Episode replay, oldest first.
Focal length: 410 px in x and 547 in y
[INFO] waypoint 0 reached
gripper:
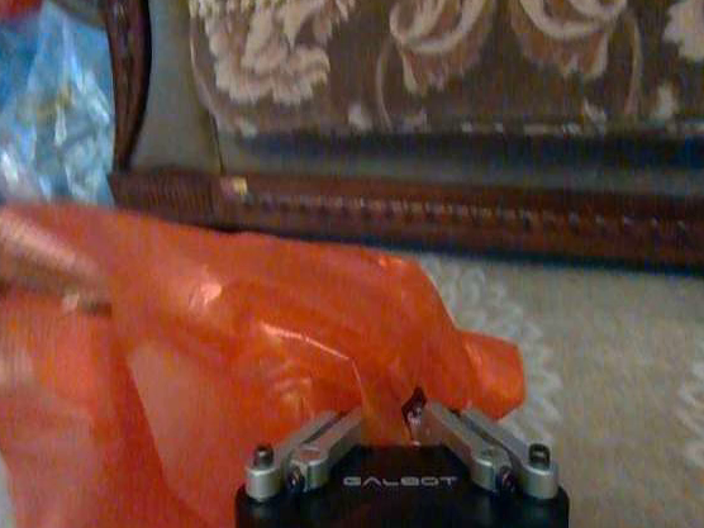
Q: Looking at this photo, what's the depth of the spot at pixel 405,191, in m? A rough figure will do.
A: 0.73 metres.
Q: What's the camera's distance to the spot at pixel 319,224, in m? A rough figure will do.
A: 0.80 metres.
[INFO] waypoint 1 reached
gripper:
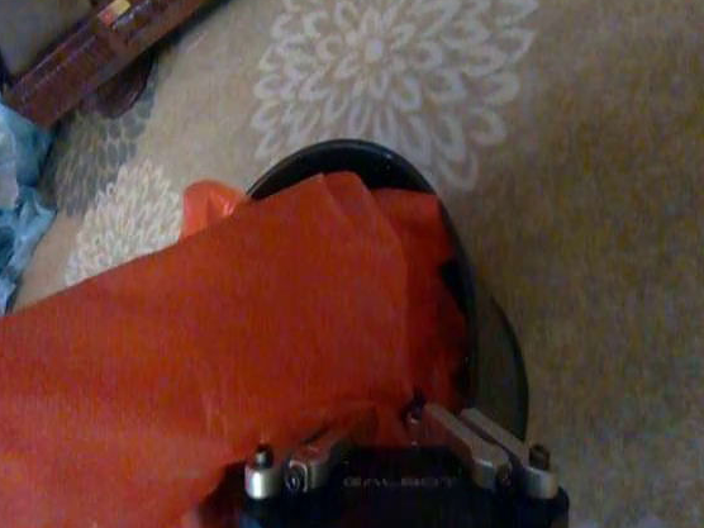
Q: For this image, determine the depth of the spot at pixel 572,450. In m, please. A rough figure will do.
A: 0.39 metres.
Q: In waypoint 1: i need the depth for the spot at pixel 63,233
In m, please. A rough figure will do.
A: 0.88 metres.
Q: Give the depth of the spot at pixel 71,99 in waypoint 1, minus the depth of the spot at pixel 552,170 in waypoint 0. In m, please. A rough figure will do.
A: 0.13 metres.
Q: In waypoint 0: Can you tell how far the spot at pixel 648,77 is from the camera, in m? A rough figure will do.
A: 0.49 metres.
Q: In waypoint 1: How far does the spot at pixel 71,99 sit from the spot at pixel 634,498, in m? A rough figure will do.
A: 0.98 metres.
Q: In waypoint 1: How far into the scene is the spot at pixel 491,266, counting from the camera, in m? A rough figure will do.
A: 0.47 metres.
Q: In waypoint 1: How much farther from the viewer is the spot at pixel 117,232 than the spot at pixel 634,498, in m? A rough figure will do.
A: 0.43 metres.
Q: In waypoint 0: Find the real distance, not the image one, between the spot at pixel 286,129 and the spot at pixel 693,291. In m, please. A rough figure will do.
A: 0.74 metres.
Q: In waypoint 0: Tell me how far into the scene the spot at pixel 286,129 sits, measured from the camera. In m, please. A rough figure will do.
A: 0.65 metres.
